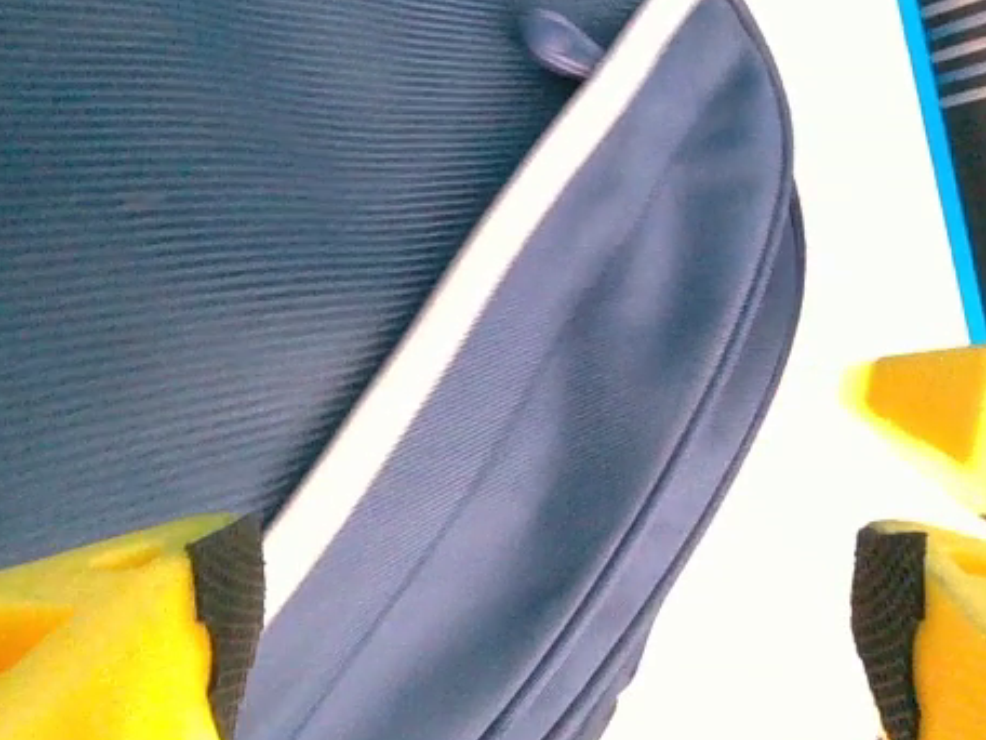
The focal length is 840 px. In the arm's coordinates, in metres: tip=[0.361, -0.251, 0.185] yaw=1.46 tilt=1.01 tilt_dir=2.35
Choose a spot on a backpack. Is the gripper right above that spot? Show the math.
Backpack: pixel (321, 182)
Where the gripper would land: (259, 524)
Error right in the picture ≈ 0.007 m
Error up in the picture ≈ 0.063 m
Picture right, in the arm's axes = (cos(yaw), sin(yaw)) = (cos(1.46), sin(1.46)) = (0.111, 0.994)
Picture up, in the arm's axes = (-sin(yaw), cos(yaw)) = (-0.994, 0.111)
Move = error right × picture right + error up × picture up = 0.007 × (0.111, 0.994) + 0.063 × (-0.994, 0.111) = (-0.062, 0.014) m
New position = tip + move = (0.361, -0.251) + (-0.062, 0.014) = (0.299, -0.237) m
Length of the move = √((-0.062)² + 0.014²) = 0.064 m
Lined up (within 0.02 m)? 0.064 ≥ 0.02, so no
